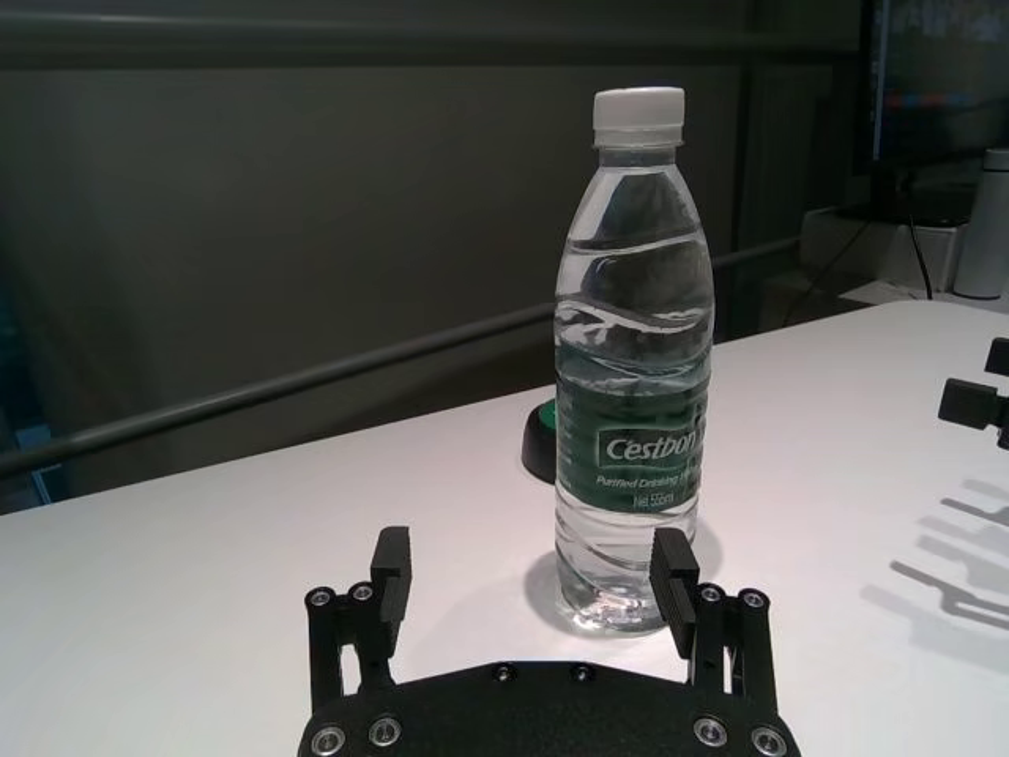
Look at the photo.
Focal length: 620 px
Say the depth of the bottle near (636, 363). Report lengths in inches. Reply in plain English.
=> In this image, the depth of the bottle near (636, 363) is roughly 9.2 in.
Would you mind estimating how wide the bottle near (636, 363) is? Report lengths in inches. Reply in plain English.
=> Edge to edge, the bottle near (636, 363) spans 2.4 in.
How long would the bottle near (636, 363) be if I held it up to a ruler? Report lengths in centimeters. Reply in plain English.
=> Judging from the image, the bottle near (636, 363) is about 22.7 cm long.
